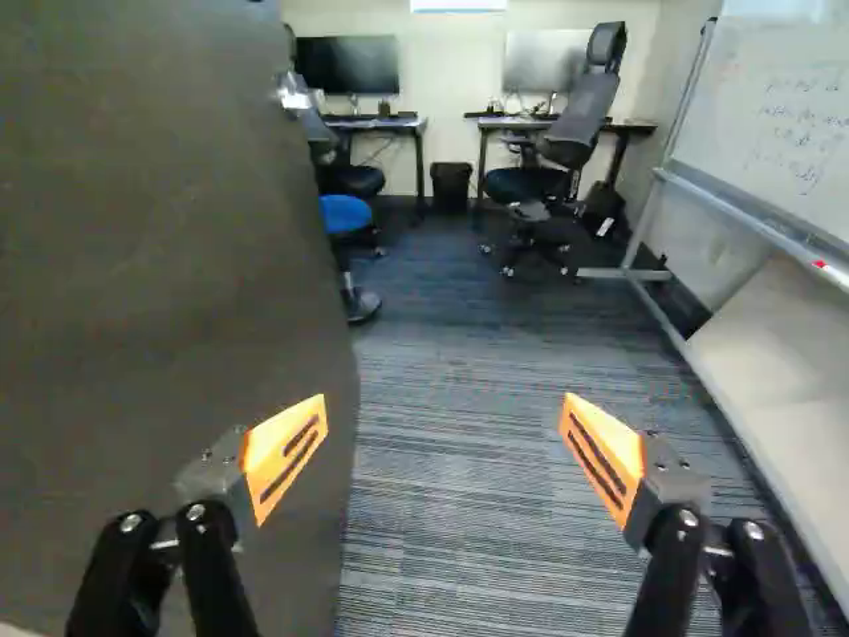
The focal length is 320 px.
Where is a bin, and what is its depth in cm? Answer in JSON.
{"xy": [451, 183], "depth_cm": 278.9}
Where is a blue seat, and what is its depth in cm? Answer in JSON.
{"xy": [346, 214], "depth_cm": 130.9}
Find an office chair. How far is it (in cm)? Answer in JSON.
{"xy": [571, 126], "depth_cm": 171.1}
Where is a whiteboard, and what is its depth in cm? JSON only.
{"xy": [783, 120], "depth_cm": 90.1}
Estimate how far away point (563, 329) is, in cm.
160.4
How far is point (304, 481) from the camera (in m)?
0.61
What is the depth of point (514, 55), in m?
2.26
